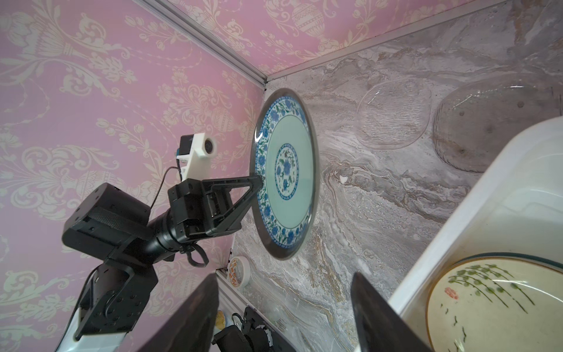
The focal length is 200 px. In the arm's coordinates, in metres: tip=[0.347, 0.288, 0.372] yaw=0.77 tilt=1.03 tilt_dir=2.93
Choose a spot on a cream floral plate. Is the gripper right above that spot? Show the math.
Cream floral plate: at (495, 304)
Going straight down, the gripper lands at: (422, 258)
Gap right in the image ≈ 0.077 m
Gap up in the image ≈ -0.045 m
Image right, in the arm's axes = (cos(yaw), sin(yaw)) = (cos(0.77), sin(0.77)) = (0.718, 0.696)
Image up, in the arm's axes = (-sin(yaw), cos(yaw)) = (-0.696, 0.718)
Move = gap right * image right + gap up * image up = 0.077 * (0.718, 0.696) + (-0.045) * (-0.696, 0.718) = (0.087, 0.021) m
Target = tip + move = (0.347, 0.288) + (0.087, 0.021) = (0.434, 0.309) m
Length of the move = sqrt(0.087^2 + 0.021^2) = 0.089 m
Lined up (within 0.02 m)? 0.089 >= 0.02, so no
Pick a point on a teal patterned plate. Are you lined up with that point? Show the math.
Teal patterned plate: at (284, 157)
Going straight down, the gripper lands at: (422, 258)
Gap right in the image ≈ -0.062 m
Gap up in the image ≈ 0.103 m
Image right, in the arm's axes = (cos(yaw), sin(yaw)) = (cos(0.77), sin(0.77)) = (0.718, 0.696)
Image up, in the arm's axes = (-sin(yaw), cos(yaw)) = (-0.696, 0.718)
Move = gap right * image right + gap up * image up = -0.062 * (0.718, 0.696) + 0.103 * (-0.696, 0.718) = (-0.116, 0.031) m
Target = tip + move = (0.347, 0.288) + (-0.116, 0.031) = (0.231, 0.319) m
Length of the move = sqrt((-0.116)^2 + 0.031^2) = 0.120 m
Lined up (within 0.02 m)? 0.120 >= 0.02, so no
